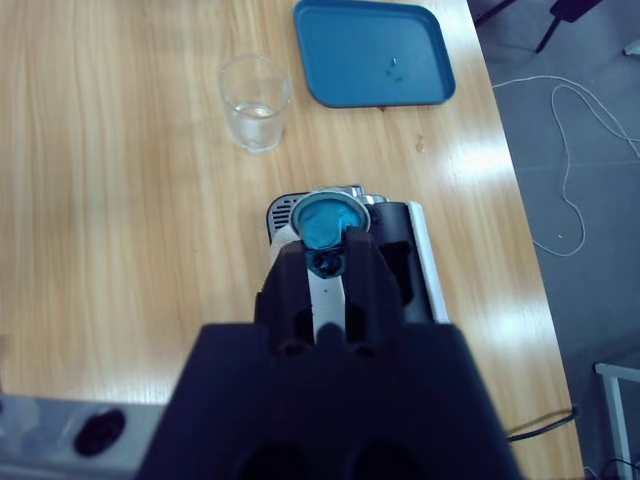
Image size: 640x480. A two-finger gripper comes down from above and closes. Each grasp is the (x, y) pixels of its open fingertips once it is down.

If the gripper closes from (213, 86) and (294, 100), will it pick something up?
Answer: Yes

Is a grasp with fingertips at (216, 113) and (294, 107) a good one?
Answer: Yes

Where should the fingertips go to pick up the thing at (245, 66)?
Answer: [[211, 93], [293, 95]]

